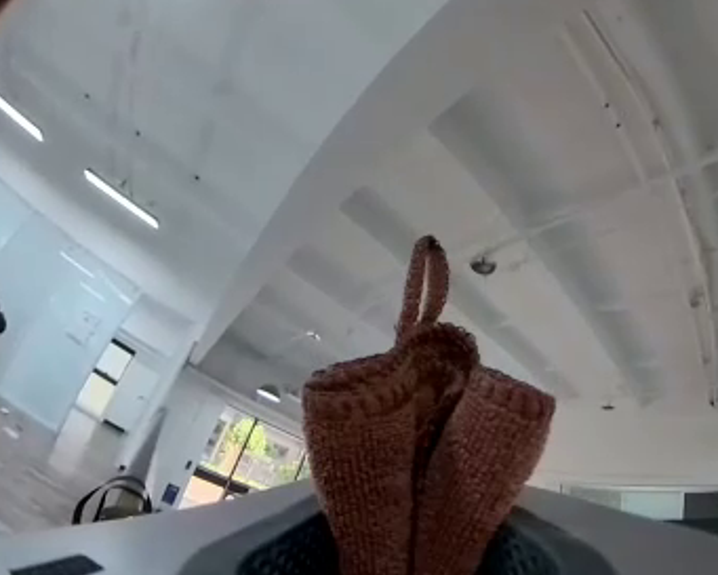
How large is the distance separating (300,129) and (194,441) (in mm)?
7460

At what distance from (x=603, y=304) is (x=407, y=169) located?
2.652 metres

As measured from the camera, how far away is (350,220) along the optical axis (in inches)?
148.99

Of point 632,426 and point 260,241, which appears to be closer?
point 260,241

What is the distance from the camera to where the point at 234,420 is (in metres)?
7.784

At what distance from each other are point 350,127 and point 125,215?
5818 millimetres

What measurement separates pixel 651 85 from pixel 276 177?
3.697m

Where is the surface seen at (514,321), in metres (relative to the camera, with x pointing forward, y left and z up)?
(4.010, -2.130, -0.443)

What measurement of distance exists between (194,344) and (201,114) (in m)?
3.728

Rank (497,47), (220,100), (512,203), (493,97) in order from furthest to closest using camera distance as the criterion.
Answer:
(220,100) > (512,203) > (493,97) > (497,47)

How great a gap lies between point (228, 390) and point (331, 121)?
694.0cm

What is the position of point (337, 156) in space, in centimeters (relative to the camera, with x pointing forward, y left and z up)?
(122.9, 8.9, 51.5)

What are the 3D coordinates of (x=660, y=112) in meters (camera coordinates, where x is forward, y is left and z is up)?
(1.410, -1.896, 1.213)

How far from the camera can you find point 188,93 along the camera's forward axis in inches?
128.11

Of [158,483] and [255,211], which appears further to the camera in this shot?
[158,483]

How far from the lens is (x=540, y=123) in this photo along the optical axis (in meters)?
2.020

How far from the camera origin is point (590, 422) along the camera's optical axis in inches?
197.84

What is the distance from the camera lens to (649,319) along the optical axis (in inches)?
109.79

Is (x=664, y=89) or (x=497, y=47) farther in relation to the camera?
(x=664, y=89)

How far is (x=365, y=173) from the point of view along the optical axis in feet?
4.051

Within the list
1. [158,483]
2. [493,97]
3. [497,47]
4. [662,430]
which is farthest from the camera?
[158,483]

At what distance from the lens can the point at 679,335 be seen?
270.3 cm

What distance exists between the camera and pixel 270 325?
6878 mm
